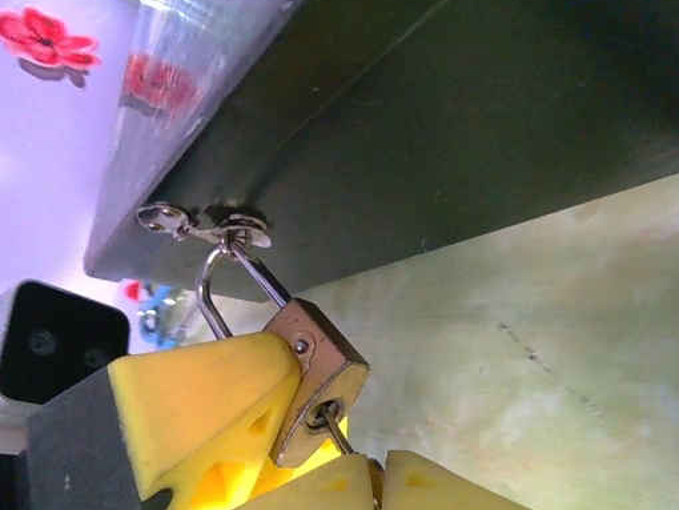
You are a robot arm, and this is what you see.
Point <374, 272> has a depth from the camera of 8.0 in.
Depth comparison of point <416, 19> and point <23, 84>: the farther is point <23, 84>.
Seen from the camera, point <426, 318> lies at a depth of 6.7 in.
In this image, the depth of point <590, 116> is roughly 3.5 in.
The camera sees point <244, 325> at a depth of 12.2 in.
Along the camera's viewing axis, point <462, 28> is 2.8 in out.
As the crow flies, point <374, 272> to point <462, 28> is 5.4 in.
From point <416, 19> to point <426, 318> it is 4.5 in.
